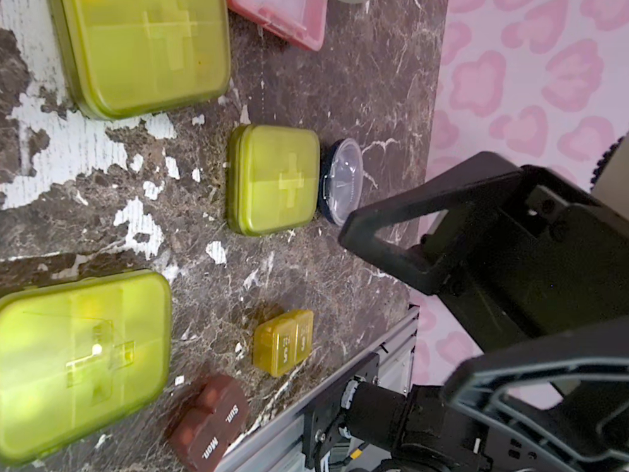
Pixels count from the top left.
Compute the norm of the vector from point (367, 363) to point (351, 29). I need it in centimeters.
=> They're about 37.1 centimeters apart.
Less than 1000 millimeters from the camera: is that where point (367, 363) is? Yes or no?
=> yes
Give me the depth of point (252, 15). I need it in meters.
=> Point (252, 15) sits about 0.258 meters away.
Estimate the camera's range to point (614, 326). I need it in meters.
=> Estimated at 0.141 meters.
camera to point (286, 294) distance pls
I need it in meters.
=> The depth is 0.376 meters.
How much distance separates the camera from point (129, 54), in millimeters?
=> About 177 millimeters.
